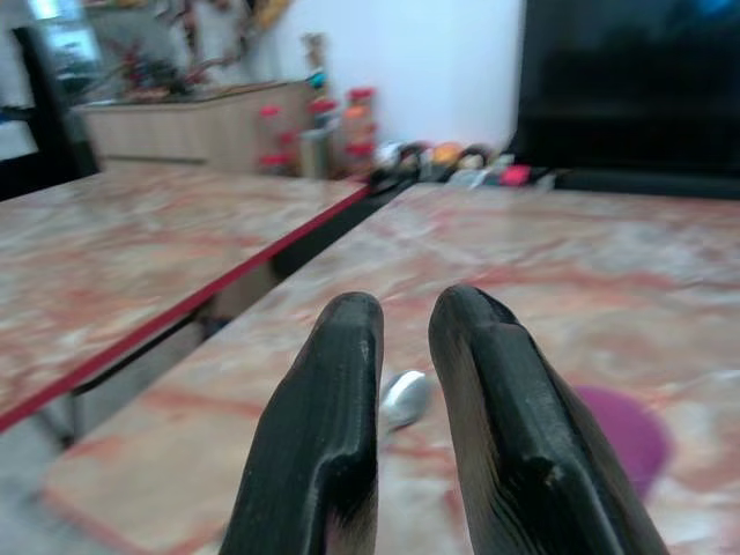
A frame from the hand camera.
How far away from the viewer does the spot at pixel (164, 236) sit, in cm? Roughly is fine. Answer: approx. 88 centimetres
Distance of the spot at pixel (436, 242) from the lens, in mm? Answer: approx. 770 millimetres
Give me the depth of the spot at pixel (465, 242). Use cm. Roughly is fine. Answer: approx. 76 centimetres
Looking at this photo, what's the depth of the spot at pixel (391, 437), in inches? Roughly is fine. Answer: approx. 16 inches
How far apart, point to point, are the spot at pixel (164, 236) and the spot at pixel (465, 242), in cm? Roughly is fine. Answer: approx. 55 centimetres
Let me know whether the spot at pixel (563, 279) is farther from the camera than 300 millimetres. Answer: yes
